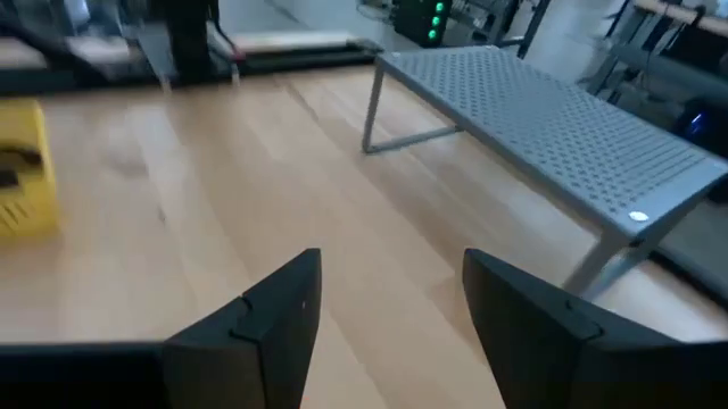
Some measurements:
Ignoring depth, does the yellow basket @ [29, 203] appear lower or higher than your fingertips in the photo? In the photo, the yellow basket @ [29, 203] appears higher than the fingertips.
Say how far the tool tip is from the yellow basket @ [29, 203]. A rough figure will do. The fingertips are 35 centimetres from the yellow basket @ [29, 203].
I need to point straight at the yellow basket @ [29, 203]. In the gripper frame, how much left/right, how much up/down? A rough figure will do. The in-plane displacement from the gripper axis to the yellow basket @ [29, 203] amounts to 29 centimetres to the left and 5 centimetres down.
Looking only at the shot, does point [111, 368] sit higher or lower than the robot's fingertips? Point [111, 368] is lower in the shot.
